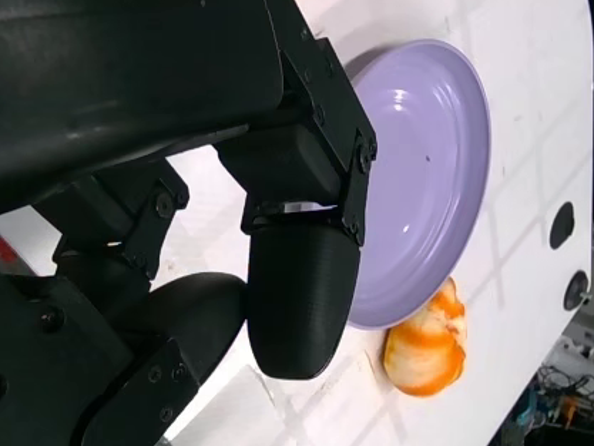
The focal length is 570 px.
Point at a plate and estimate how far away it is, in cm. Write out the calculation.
Location: (436, 153)
Edges: (418, 40), (419, 307)
Size in the image = √((419 - 418)² + (307 - 40)²) = 267 px
True size ≈ 20.0 cm
Distance = focal length · true size / size in the image = 570 · 20.0 / 267 = 42.7 cm
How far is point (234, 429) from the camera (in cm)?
37.1
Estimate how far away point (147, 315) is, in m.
0.108
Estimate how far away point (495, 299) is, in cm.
60.2
